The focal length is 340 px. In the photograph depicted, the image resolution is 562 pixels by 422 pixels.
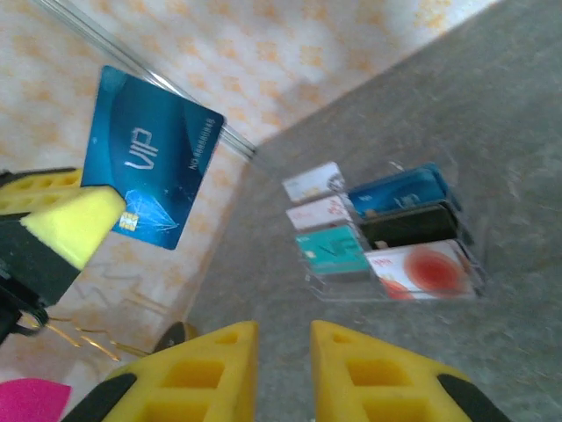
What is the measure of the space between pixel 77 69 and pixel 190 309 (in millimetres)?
577

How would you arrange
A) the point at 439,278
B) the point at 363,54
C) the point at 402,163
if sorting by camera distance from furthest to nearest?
the point at 363,54
the point at 402,163
the point at 439,278

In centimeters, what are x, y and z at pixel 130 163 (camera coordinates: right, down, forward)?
(-7.3, -2.1, 16.2)

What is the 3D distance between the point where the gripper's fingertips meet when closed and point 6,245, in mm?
144

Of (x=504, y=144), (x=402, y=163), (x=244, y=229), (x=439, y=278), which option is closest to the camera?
(x=439, y=278)

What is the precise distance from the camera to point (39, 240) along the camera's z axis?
0.155 meters

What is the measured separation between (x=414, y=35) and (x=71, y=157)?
70.0 centimetres

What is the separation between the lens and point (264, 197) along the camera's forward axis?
0.724 m

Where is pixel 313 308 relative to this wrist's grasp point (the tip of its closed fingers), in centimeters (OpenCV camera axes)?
(3.6, 9.2, 34.4)

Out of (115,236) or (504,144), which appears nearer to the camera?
(504,144)

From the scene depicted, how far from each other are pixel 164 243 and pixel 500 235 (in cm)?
28.4

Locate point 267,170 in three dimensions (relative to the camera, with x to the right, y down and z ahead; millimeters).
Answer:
(-39, -87, 787)

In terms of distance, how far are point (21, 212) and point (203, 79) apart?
29.03 inches

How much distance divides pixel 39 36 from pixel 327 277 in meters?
0.776

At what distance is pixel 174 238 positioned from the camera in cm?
18.7

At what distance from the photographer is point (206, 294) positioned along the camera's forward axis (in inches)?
27.13

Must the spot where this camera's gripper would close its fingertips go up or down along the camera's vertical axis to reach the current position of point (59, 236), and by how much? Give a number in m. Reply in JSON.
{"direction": "up", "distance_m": 0.022}

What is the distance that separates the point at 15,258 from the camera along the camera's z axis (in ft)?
0.526

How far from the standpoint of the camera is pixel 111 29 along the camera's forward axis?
0.772 metres

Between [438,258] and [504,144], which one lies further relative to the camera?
[504,144]

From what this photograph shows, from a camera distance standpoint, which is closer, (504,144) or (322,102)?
(504,144)

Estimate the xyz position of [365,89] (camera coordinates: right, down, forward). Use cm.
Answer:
(15.2, -22.2, 64.0)

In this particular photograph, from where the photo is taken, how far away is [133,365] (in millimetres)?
68

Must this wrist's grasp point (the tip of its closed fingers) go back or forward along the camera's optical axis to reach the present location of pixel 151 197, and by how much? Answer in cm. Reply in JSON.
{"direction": "forward", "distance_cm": 7.9}

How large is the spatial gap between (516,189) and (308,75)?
495mm

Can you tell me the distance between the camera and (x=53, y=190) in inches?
6.68

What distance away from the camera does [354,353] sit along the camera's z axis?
0.072 m
